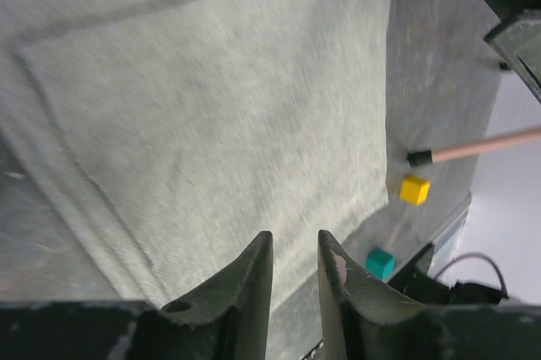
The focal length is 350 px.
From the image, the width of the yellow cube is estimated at 0.032 metres.
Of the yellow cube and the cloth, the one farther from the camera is the yellow cube.
